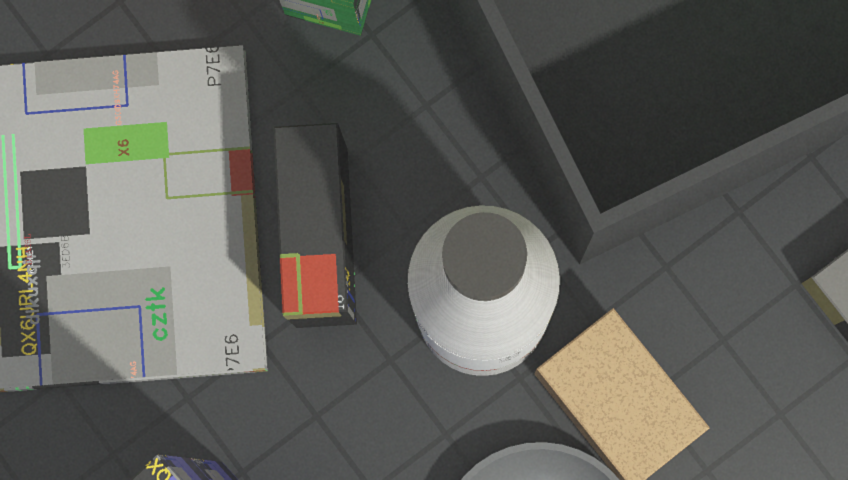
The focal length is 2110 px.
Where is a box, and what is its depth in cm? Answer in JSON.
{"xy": [315, 225], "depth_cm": 90.5}
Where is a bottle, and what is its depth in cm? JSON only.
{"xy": [483, 289], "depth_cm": 74.0}
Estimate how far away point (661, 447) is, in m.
0.918
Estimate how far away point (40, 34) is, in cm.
99.1
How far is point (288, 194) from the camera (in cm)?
90.7
